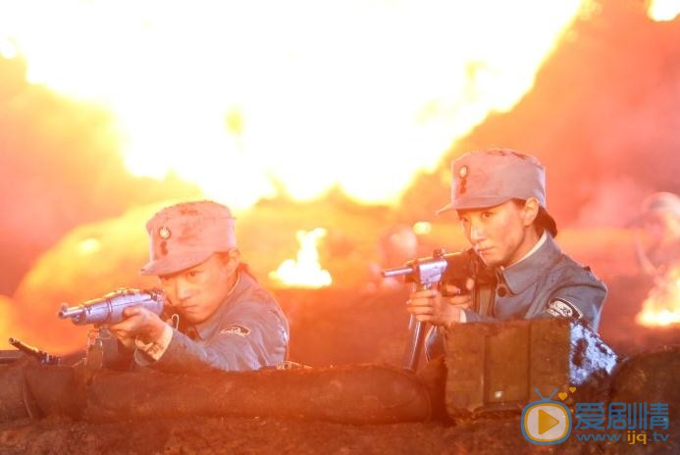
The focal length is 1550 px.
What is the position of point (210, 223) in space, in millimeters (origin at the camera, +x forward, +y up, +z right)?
(12039, 34, -1009)

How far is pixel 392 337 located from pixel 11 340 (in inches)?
698

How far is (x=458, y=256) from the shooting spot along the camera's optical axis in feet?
35.2

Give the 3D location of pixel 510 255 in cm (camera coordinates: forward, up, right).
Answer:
(1035, -19, 114)

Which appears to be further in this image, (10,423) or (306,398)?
(10,423)

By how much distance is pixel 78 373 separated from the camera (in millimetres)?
10008

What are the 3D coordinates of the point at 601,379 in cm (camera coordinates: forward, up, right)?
(780, -77, 132)

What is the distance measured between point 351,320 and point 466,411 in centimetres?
2149

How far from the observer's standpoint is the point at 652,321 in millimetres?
30219

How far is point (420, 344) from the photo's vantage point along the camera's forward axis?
11133 millimetres

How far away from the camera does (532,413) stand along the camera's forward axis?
7320 mm

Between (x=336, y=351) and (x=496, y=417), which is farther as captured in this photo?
(x=336, y=351)

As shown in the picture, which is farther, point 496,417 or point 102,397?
point 102,397

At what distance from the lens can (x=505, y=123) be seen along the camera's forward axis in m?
43.2

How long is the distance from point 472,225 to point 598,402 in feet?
10.0

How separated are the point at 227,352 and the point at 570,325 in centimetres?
343

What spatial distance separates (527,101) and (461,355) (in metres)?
36.0

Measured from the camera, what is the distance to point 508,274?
10.2m

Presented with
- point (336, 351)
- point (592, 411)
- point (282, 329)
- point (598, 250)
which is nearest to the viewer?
point (592, 411)

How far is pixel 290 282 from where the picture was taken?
33.0 meters

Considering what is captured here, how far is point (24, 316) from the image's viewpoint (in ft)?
108

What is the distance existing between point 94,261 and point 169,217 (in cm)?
2384

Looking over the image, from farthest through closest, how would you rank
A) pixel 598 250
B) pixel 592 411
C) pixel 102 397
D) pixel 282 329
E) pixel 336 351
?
pixel 598 250 > pixel 336 351 > pixel 282 329 > pixel 102 397 > pixel 592 411
